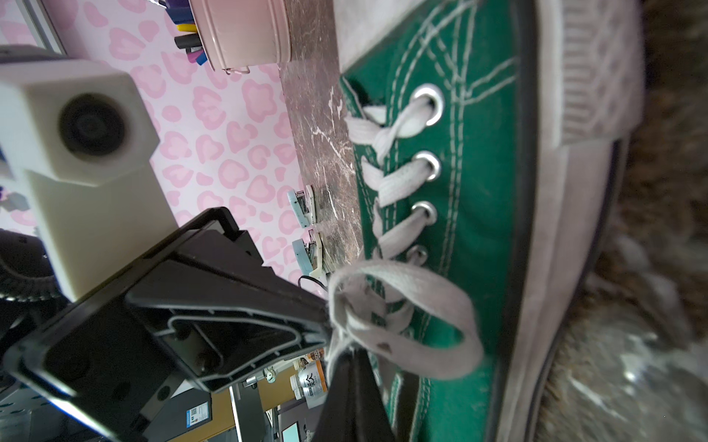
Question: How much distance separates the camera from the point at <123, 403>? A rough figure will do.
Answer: Roughly 4 inches.

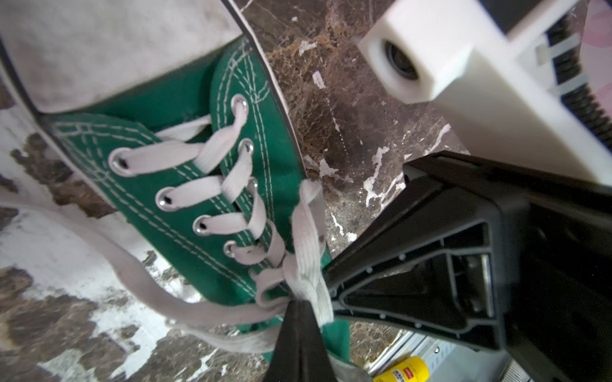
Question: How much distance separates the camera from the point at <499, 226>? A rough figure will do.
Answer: Roughly 3 inches.

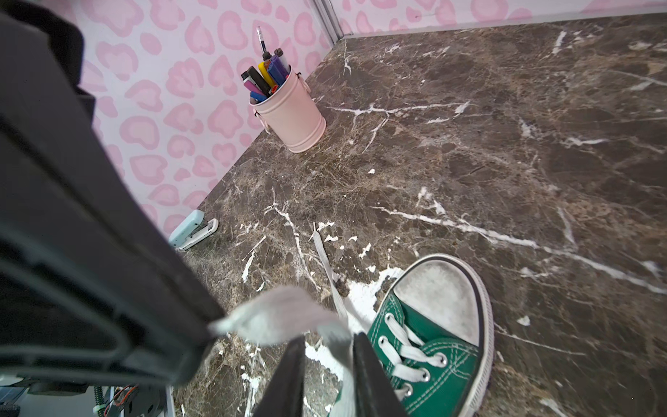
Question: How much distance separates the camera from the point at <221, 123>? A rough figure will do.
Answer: Roughly 24 inches.

